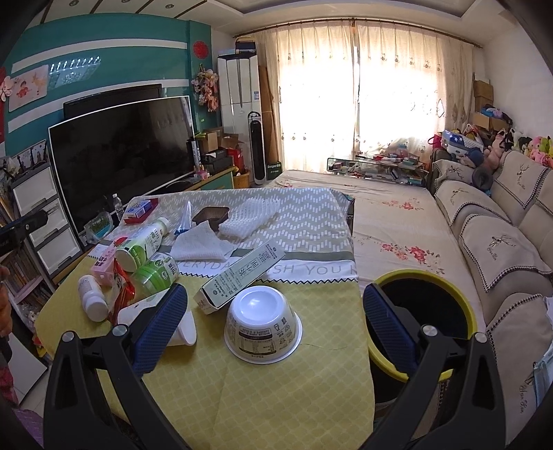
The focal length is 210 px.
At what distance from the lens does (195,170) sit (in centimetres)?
208.1

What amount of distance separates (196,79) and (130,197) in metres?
1.610

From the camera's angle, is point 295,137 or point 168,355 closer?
point 168,355

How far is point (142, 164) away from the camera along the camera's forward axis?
158.3cm

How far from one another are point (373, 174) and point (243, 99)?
1.857 metres

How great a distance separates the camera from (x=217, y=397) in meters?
0.160

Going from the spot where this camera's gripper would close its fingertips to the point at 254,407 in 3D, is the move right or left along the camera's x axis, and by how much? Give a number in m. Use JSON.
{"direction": "left", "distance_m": 0.020}

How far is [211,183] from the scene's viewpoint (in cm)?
205.5

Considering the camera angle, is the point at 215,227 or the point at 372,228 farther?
the point at 372,228

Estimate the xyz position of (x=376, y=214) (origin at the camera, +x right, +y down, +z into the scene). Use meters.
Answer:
(0.806, -0.096, 1.534)

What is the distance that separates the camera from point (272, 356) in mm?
198

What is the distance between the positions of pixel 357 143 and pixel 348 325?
9.057 feet

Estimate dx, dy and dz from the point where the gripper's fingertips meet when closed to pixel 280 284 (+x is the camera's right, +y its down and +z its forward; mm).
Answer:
(8, 47, 174)

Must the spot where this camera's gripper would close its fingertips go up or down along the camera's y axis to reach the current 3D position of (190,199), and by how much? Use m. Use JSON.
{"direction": "up", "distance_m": 0.114}

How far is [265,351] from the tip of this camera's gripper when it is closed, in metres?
0.112

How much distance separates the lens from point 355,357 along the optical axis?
0.626 feet

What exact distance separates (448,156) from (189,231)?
2420mm

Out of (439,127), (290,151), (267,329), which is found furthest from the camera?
(290,151)

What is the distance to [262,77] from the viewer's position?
7.986ft

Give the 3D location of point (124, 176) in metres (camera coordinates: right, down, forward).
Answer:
(-1.262, -0.425, 1.439)

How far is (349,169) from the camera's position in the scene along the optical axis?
2418 mm

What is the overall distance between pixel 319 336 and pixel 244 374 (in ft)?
0.317

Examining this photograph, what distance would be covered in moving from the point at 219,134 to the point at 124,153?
1127 millimetres

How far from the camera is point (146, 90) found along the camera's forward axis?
1415mm

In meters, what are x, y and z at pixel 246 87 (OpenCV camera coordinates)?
(-0.350, -1.764, 2.260)

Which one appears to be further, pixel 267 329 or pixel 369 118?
pixel 369 118

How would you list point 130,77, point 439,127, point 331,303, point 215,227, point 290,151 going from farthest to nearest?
1. point 290,151
2. point 439,127
3. point 130,77
4. point 215,227
5. point 331,303
